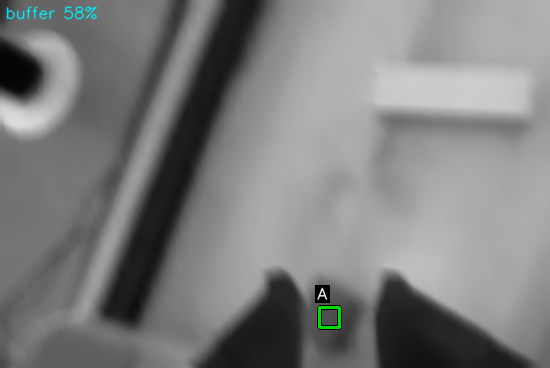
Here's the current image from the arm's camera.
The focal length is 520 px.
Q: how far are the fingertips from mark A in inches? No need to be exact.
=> 6
